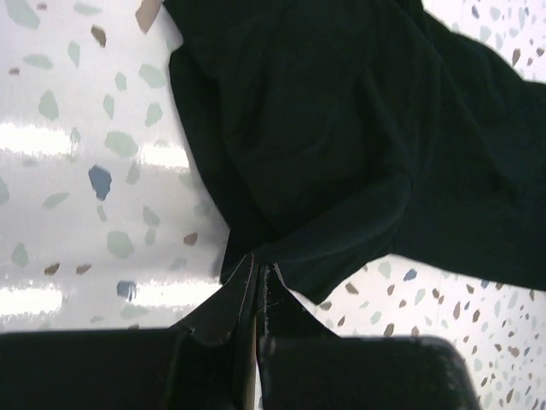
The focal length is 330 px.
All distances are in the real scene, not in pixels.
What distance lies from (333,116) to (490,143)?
223 millimetres

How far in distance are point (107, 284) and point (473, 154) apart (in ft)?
1.18

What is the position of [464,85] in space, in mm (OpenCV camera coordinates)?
(194, -127, 343)

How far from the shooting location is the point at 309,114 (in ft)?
0.82

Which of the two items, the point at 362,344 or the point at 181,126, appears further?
the point at 181,126

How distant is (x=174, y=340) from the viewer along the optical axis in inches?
1.37

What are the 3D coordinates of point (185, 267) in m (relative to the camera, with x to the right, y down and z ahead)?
(-0.066, 0.043, 0.238)

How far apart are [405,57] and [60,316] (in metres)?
0.33

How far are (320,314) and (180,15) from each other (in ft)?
0.84

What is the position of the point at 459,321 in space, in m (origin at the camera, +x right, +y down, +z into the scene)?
(0.211, 0.133, 0.385)

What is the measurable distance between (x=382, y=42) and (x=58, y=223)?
0.938 ft

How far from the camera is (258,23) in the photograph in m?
0.23

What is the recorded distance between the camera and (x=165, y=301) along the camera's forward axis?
232 millimetres

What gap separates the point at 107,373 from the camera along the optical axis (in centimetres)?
3.1

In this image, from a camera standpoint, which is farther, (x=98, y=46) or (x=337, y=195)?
(x=337, y=195)

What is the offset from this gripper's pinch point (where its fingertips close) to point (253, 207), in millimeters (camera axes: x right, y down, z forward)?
(-10, -25, 97)

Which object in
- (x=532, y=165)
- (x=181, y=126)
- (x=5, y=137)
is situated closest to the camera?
(x=5, y=137)

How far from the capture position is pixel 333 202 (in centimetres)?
26.5

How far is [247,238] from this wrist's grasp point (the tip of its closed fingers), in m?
0.10

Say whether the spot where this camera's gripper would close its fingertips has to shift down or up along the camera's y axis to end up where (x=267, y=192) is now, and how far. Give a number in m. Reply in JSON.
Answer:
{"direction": "up", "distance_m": 0.035}

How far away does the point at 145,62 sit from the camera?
219 mm

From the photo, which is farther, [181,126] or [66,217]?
[181,126]

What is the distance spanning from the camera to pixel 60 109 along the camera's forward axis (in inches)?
7.82

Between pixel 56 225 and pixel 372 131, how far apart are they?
239 millimetres

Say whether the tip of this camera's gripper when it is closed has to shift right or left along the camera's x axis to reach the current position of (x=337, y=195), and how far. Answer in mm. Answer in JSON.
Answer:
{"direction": "right", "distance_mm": 55}

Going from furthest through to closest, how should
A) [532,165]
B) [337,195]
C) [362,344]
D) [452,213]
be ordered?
[532,165], [452,213], [337,195], [362,344]

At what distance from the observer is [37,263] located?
7.75 inches
